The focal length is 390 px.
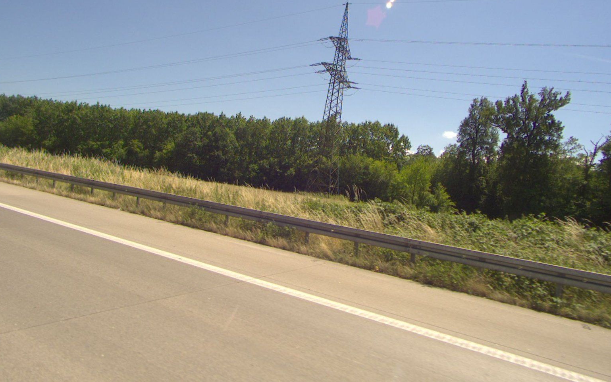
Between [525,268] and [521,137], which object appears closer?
[525,268]

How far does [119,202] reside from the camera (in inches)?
526

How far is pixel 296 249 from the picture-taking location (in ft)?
31.1

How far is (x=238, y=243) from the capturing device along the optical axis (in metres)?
9.34

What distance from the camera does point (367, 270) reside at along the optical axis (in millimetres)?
8323

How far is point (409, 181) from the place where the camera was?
79.9 m

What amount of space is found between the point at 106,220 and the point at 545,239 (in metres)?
10.9

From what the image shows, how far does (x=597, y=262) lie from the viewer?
28.4 feet

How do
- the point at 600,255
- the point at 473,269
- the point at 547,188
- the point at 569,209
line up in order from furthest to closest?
the point at 547,188 > the point at 569,209 > the point at 600,255 > the point at 473,269

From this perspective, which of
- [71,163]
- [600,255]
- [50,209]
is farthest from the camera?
[71,163]

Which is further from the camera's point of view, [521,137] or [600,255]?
[521,137]

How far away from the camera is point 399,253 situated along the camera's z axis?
917 centimetres

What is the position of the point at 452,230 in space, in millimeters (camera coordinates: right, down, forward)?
(4040, 1046, 10986)

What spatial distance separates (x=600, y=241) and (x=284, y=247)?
24.7 ft

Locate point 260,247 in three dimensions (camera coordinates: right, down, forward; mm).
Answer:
(-1068, 1285, 9167)

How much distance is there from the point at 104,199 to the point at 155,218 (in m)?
3.12

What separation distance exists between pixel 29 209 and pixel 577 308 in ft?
40.3

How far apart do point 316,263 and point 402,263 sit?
1859 mm

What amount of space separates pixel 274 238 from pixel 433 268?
387 centimetres

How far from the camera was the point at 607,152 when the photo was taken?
70.3 m

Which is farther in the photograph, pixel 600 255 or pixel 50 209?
pixel 50 209

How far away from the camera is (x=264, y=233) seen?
1025 cm

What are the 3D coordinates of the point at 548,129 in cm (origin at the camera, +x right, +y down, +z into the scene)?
(4510, -1107, 7499)
